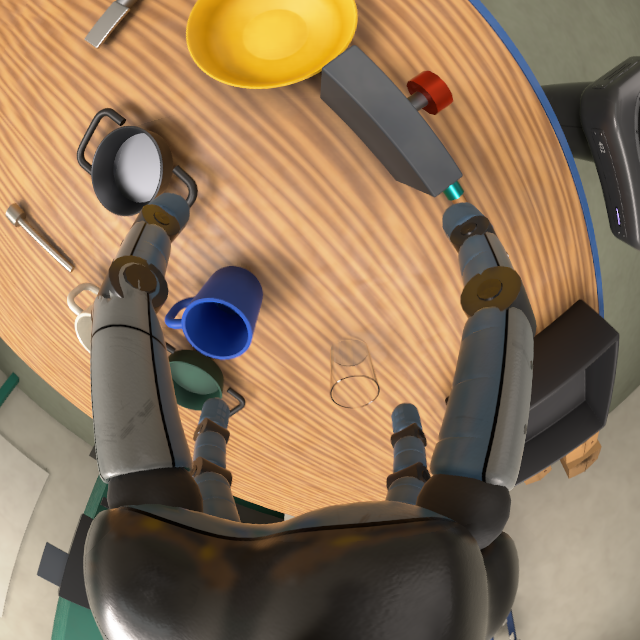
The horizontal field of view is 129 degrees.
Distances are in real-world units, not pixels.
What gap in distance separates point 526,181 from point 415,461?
0.35 meters

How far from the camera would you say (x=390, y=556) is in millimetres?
21

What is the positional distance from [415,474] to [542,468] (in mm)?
732

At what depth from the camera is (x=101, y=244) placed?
29.6 centimetres

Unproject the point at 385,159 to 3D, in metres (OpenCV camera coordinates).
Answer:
(0.059, -0.145, 0.224)

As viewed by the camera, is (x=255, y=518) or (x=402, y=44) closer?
(x=402, y=44)

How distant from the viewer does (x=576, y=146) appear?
11.84 inches

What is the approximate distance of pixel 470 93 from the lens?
206mm

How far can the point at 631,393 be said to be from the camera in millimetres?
2033

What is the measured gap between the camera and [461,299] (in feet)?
0.22

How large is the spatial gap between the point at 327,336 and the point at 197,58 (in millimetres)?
358

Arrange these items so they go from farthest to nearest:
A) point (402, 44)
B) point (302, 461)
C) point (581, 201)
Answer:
point (302, 461) → point (581, 201) → point (402, 44)

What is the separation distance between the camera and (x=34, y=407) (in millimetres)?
1868

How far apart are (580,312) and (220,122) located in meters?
0.58

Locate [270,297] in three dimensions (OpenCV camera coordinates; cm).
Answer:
(-6.2, -2.8, 34.8)

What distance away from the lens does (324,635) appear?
0.01 metres

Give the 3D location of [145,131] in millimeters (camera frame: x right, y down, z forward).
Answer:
(-170, -184, 196)

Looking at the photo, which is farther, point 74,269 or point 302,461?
point 302,461

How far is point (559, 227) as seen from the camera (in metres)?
0.28

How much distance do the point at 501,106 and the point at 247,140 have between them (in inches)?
11.33

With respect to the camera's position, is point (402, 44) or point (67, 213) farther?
point (67, 213)

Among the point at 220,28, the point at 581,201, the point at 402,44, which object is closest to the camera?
the point at 220,28

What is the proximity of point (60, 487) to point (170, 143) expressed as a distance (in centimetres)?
344.7
